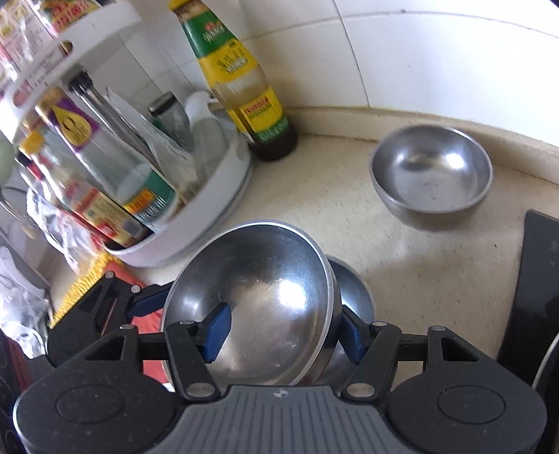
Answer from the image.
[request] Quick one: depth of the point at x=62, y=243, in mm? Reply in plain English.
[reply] Seen from the camera, the point at x=62, y=243 lies at a depth of 334 millimetres.
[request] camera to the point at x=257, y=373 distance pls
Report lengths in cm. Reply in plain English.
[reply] The point at x=257, y=373 lies at roughly 13.0 centimetres from the camera.
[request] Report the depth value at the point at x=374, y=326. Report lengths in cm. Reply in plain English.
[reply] From the lens, the point at x=374, y=326 is about 9.0 centimetres away.
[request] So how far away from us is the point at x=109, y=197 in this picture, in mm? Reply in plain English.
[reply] Measured from the camera, the point at x=109, y=197 is 285 millimetres away.
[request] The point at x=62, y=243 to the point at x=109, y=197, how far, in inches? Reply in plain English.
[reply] The distance from the point at x=62, y=243 to the point at x=109, y=197 is 6.3 inches.
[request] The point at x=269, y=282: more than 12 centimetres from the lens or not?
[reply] Yes
